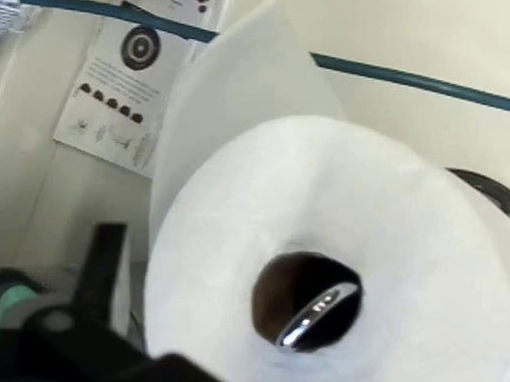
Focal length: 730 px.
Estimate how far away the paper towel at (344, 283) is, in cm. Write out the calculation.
Physical span ≈ 14.2 cm
Edge pixels: (175, 198), (509, 366)
Span in pixels = √((509 − 175)² + (366 − 198)²) = 374 px
Distance = focal length × physical span / span in pixels = 730 × 14.2 / 374 = 27.7 cm
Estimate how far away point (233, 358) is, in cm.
29.4
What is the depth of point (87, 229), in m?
0.731
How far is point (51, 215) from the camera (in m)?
0.750
